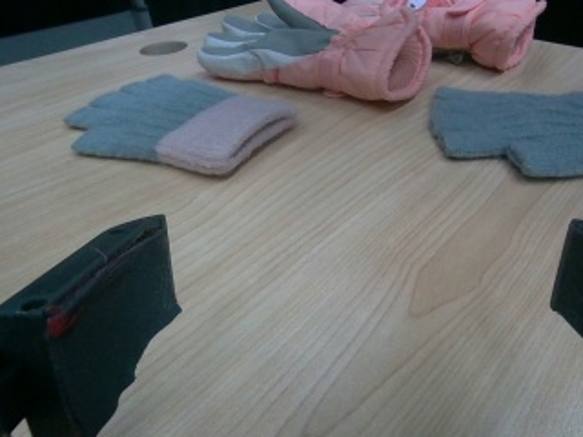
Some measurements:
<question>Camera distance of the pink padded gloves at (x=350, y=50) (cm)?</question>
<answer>Its depth is about 27.8 cm.</answer>
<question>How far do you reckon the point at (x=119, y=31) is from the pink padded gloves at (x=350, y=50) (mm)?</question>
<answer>Roughly 1518 mm.</answer>
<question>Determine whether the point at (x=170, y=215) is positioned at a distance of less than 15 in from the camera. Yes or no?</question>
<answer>Yes.</answer>
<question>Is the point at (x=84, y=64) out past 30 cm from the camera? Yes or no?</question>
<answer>Yes.</answer>
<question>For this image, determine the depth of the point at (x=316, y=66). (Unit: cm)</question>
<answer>29.1 cm.</answer>
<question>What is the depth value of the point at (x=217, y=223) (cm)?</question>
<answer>I'd estimate 20.2 cm.</answer>
